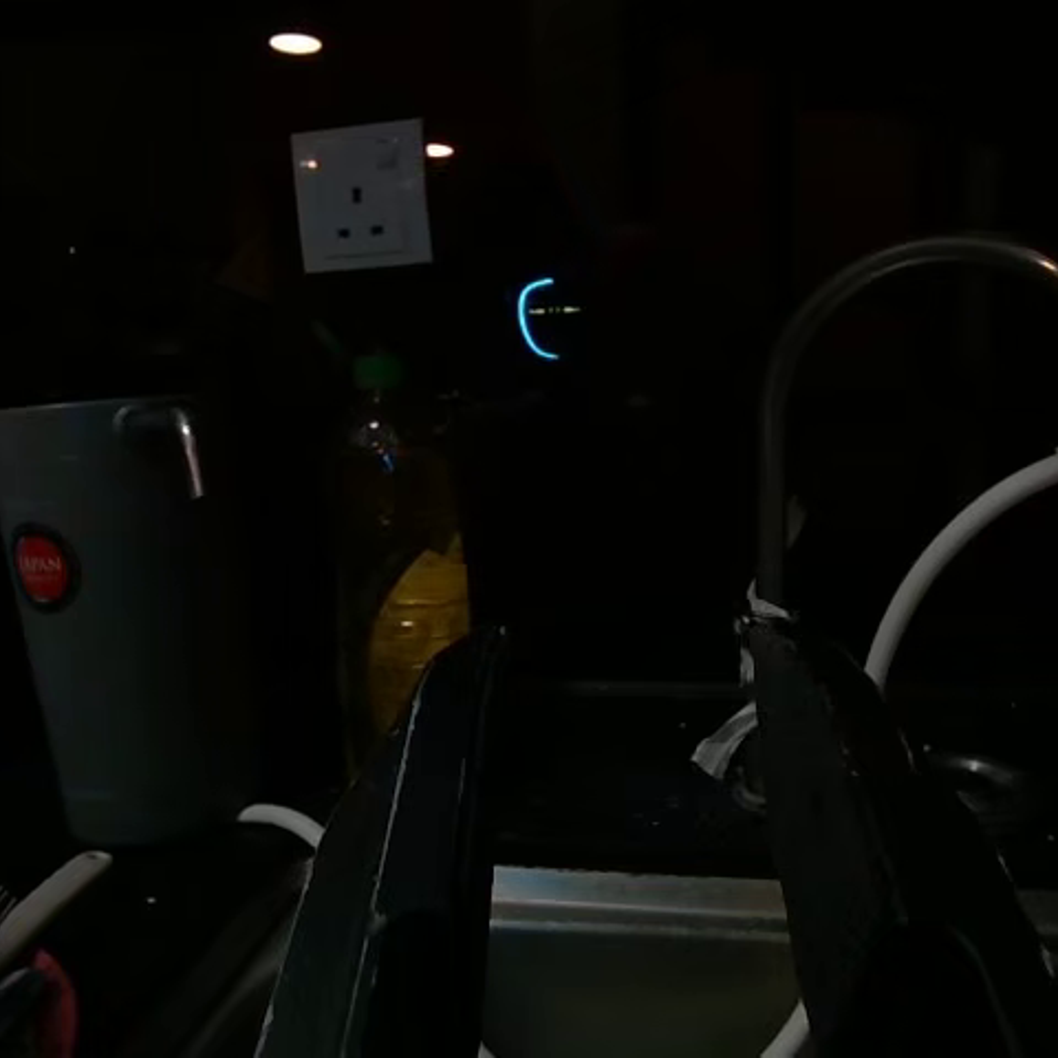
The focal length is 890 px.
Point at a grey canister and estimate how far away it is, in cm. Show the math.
Pixel: (106, 512)
Edges: (85, 403), (174, 837)
Size in pixels = sqrt((174 - 85)^2 + (837 - 403)^2) = 443 px
Actual size: about 23.3 cm
Distance from the camera = focal length * actual size / size in pixels = 890 * 23.3 / 443 = 46.8 cm
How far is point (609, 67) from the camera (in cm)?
49.5
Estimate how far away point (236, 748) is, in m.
0.498
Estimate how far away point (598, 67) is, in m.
0.497
